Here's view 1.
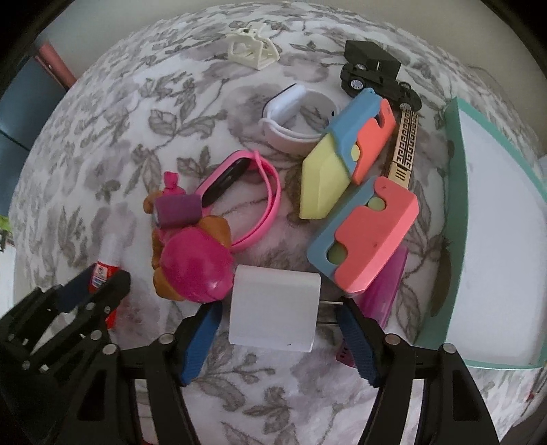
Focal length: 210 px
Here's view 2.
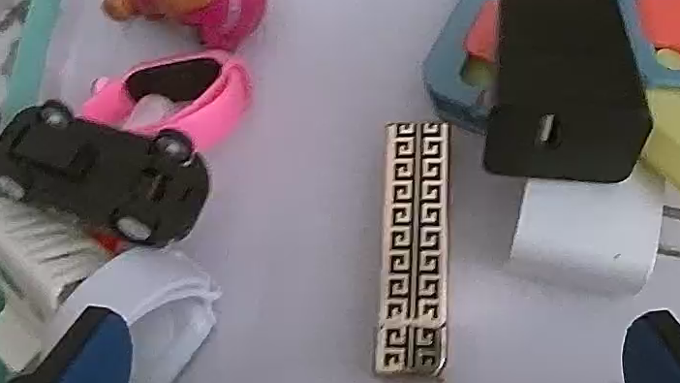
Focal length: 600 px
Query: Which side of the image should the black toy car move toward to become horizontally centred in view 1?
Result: left
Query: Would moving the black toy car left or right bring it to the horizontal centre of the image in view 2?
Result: right
